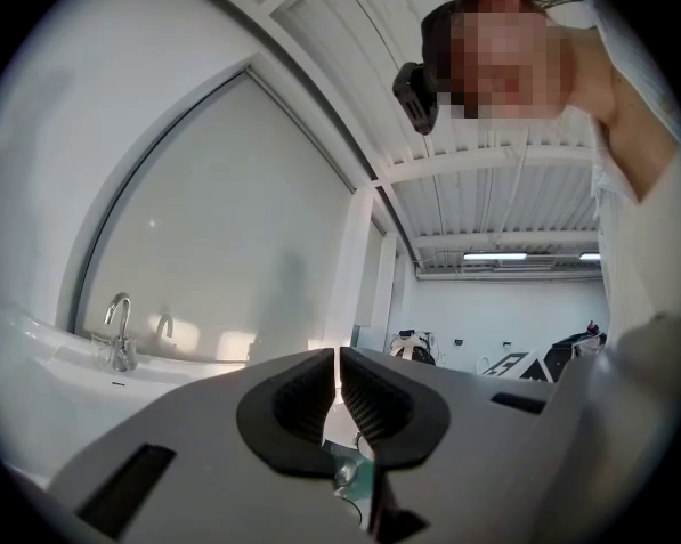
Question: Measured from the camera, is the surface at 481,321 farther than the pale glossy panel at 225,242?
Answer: Yes.

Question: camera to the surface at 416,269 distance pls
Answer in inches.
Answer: 146.4

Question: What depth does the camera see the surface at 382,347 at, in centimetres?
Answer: 198.8

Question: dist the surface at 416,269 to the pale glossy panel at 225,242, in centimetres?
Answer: 376.4

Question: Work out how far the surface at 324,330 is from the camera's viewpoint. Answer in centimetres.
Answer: 135.7

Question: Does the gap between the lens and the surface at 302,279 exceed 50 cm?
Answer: Yes.

